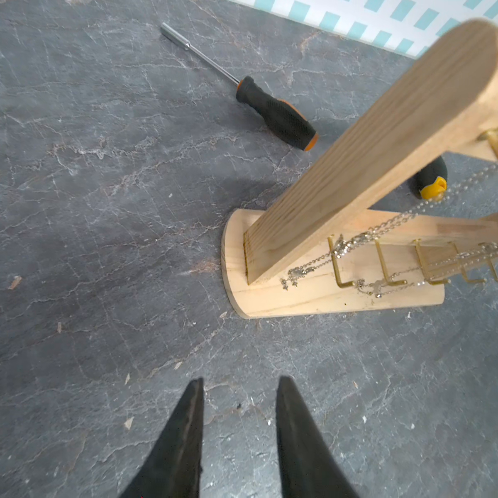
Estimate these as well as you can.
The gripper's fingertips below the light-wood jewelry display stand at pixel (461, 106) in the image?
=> yes
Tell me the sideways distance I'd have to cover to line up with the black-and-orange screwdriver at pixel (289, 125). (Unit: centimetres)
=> 5.2 to the right
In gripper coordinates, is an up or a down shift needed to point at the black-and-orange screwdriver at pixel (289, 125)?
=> up
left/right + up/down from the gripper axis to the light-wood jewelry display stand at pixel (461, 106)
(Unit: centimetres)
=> 6.3 to the right, 8.4 up
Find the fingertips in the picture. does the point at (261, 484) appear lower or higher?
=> lower
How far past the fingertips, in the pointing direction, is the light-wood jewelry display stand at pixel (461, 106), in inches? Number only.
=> 1.0
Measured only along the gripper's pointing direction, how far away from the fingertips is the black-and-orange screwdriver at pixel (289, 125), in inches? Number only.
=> 9.6
